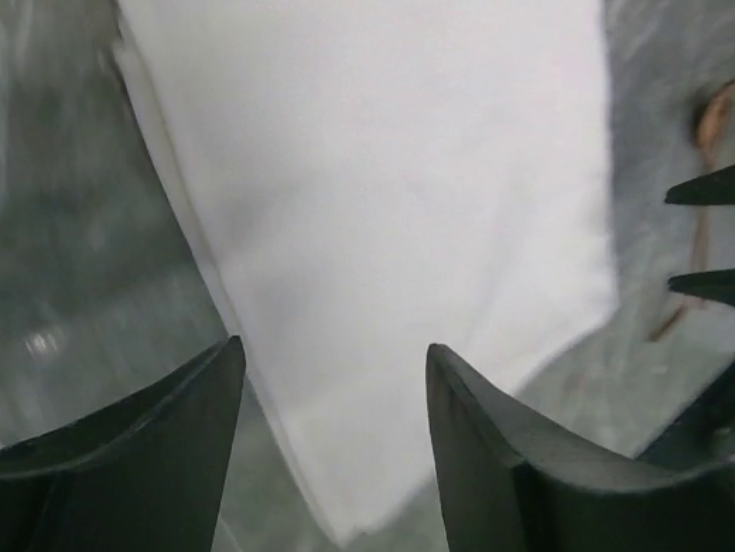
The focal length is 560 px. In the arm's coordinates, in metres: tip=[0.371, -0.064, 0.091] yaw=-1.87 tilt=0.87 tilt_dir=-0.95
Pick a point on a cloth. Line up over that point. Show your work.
Cloth: at (373, 121)
Where the gripper would land: (214, 290)
Error right in the picture ≈ 0.075 m
Error up in the picture ≈ 0.067 m
Picture right, in the arm's axes = (cos(yaw), sin(yaw)) = (cos(-1.87), sin(-1.87)) = (-0.295, -0.956)
Picture up, in the arm's axes = (-sin(yaw), cos(yaw)) = (0.956, -0.295)
Move = error right × picture right + error up × picture up = 0.075 × (-0.295, -0.956) + 0.067 × (0.956, -0.295) = (0.042, -0.091) m
New position = tip + move = (0.371, -0.064) + (0.042, -0.091) = (0.413, -0.155) m
Distance to move = √(0.042² + (-0.091)²) = 0.100 m
Lined up before moving (within 0.02 m)? 0.100 ≥ 0.02, so no
